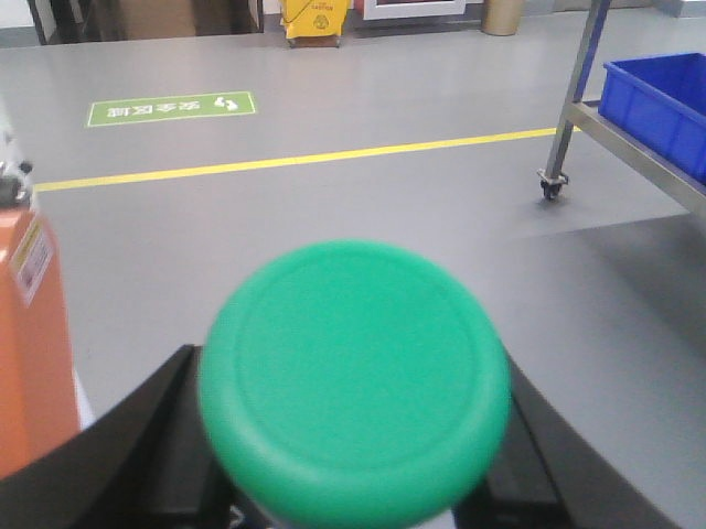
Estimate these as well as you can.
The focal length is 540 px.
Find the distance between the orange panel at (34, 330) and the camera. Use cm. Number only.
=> 57
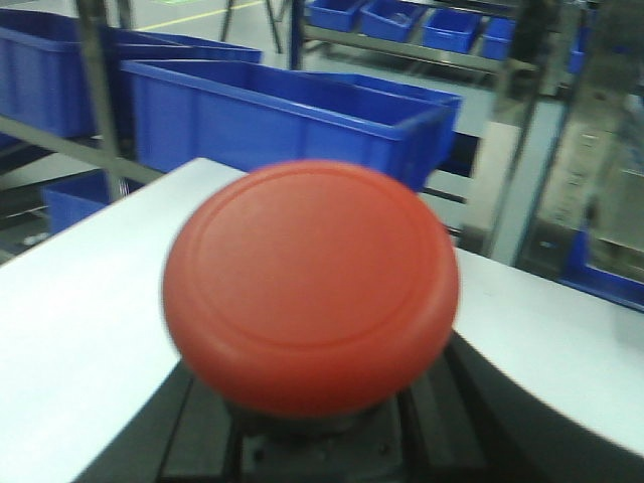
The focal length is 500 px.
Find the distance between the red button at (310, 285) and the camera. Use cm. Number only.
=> 7
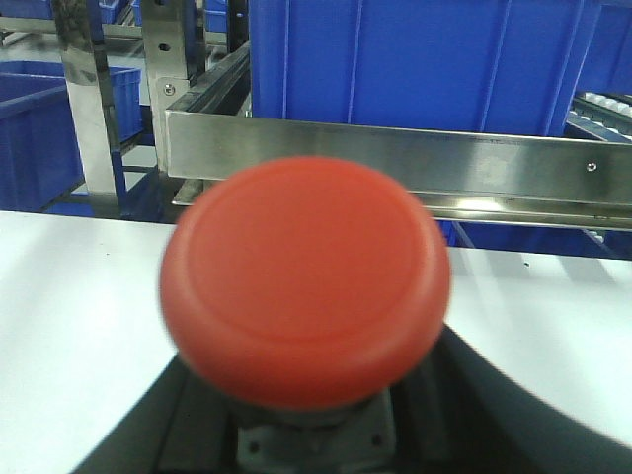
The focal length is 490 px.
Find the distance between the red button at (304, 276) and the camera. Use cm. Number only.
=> 7
